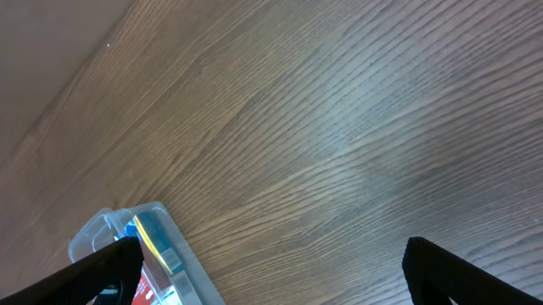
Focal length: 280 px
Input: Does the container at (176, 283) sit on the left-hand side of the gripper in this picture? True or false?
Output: True
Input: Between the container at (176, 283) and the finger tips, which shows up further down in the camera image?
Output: The container at (176, 283)
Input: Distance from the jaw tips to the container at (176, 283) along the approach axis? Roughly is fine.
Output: 23 cm
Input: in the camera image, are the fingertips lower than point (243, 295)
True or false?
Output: False
